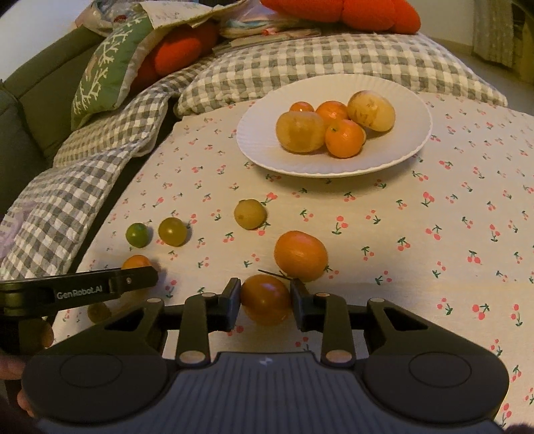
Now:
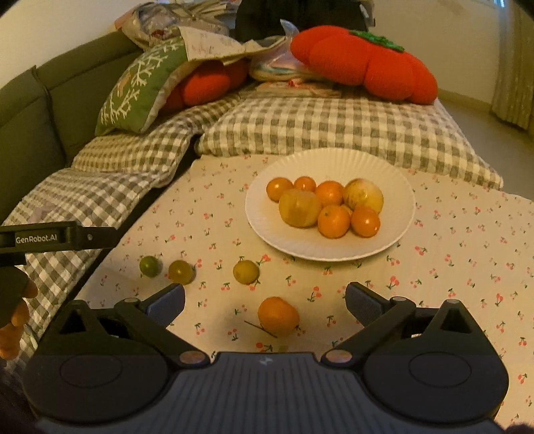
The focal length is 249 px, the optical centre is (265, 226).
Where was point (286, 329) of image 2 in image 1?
[315, 269]
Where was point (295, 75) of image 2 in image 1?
[268, 25]
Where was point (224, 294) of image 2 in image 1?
[228, 247]
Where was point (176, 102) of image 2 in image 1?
[147, 73]
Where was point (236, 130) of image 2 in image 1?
[215, 81]
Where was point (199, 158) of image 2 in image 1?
[180, 120]
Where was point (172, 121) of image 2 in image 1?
[146, 89]
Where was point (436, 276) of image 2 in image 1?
[470, 190]
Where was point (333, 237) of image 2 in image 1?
[348, 157]
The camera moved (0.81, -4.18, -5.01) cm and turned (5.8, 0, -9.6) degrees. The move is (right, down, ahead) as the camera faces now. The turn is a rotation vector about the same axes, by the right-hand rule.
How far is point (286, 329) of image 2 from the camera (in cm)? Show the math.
In image 1: (315, 269)
Lens distortion: too large to triangulate
Depth: about 21.0 cm
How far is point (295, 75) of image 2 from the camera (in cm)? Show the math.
In image 1: (268, 25)
Lens distortion: too large to triangulate
Depth: about 55.4 cm
